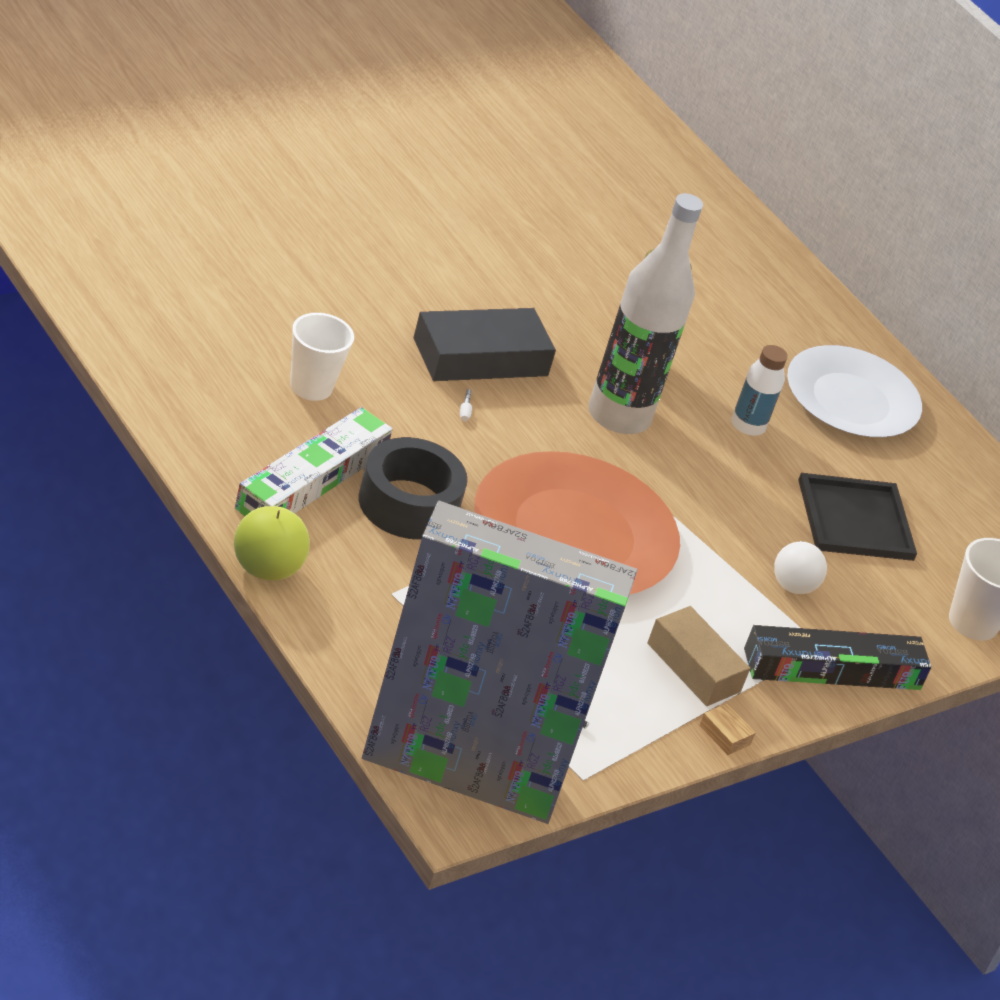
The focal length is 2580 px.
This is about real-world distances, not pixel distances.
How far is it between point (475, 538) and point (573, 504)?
0.531 meters

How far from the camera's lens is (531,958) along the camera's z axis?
3184mm

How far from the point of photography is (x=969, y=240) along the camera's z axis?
3.057 metres

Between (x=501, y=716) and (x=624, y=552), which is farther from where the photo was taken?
(x=624, y=552)

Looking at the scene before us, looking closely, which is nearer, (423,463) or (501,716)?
(501,716)

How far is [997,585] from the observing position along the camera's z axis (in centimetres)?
274.7

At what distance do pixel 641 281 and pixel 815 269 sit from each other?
51.6cm

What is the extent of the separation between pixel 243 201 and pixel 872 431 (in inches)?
31.59

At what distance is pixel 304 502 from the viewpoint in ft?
8.941

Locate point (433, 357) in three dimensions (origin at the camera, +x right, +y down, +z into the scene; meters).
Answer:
(-0.076, -0.162, 2.930)

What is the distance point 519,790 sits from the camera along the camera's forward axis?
2455 millimetres

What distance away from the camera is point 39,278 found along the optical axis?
9.575 feet

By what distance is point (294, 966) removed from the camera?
3095 mm

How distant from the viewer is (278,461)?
2720 mm

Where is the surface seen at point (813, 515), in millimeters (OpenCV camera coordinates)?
(352, 17, 2892)

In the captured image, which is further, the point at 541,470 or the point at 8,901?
the point at 8,901

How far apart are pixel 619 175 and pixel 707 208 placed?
4.79 inches
